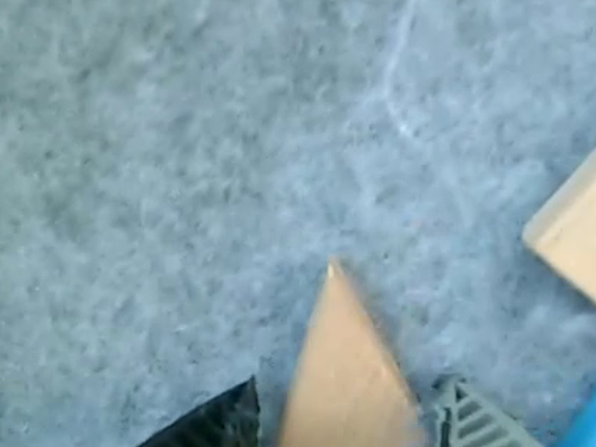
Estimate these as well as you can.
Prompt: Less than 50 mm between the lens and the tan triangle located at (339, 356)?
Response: No

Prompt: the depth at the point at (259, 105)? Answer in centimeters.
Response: The depth of the point at (259, 105) is 10.6 cm.

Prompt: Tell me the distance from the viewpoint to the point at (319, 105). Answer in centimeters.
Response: The point at (319, 105) appears at a camera distance of 10.6 cm.

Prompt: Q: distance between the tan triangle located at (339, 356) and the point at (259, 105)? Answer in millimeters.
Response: In the real scene, the tan triangle located at (339, 356) and the point at (259, 105) are separated by 41 mm, point to point.

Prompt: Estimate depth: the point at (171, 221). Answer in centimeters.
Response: Looking through the camera, the point at (171, 221) is about 11.3 cm away.

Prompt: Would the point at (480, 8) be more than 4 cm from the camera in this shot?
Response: Yes

